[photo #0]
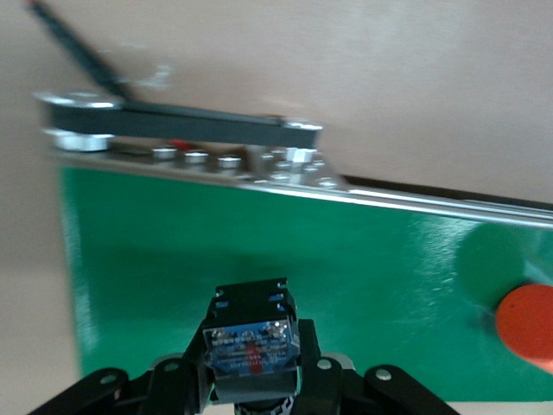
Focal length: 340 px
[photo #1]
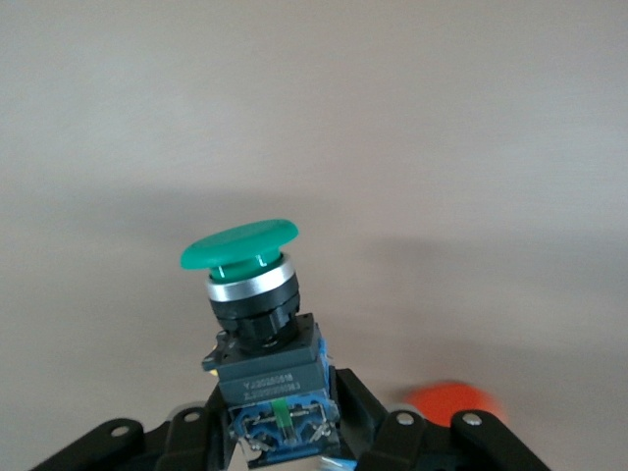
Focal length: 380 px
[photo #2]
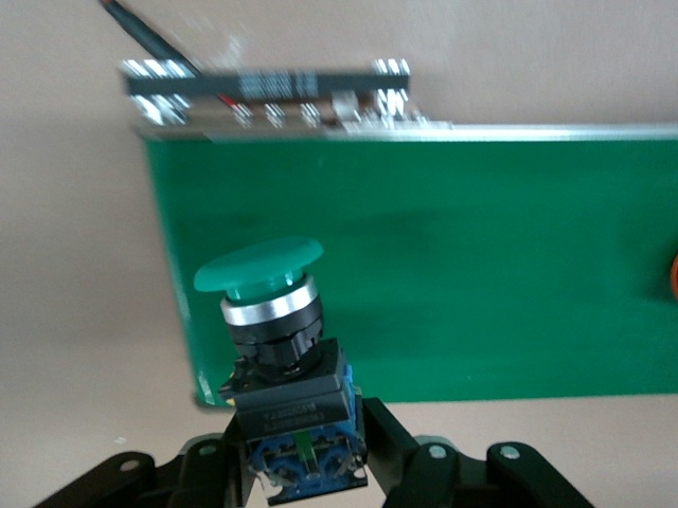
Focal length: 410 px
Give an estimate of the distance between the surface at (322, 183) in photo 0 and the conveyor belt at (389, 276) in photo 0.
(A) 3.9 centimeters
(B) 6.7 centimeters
B
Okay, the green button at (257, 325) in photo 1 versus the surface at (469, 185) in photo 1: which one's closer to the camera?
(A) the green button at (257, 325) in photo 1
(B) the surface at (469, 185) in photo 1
A
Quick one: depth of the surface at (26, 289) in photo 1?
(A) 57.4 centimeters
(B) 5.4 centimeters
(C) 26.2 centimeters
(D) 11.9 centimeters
C
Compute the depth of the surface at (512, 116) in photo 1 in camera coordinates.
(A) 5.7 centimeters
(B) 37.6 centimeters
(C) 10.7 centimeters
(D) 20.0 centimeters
D
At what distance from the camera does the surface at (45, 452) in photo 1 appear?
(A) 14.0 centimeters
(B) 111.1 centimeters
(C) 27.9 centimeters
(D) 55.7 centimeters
C
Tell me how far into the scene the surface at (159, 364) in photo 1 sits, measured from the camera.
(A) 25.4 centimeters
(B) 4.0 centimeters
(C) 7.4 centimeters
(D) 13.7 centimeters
A
